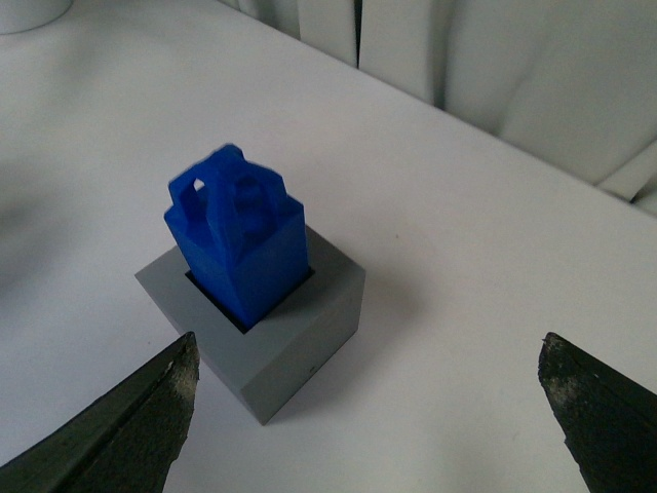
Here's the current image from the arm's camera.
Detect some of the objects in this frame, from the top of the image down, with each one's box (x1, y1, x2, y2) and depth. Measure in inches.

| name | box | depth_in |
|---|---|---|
| white curtain | [225, 0, 657, 214] | 12.9 |
| blue plastic block | [164, 145, 309, 330] | 6.4 |
| gray square block | [136, 227, 365, 424] | 7.8 |

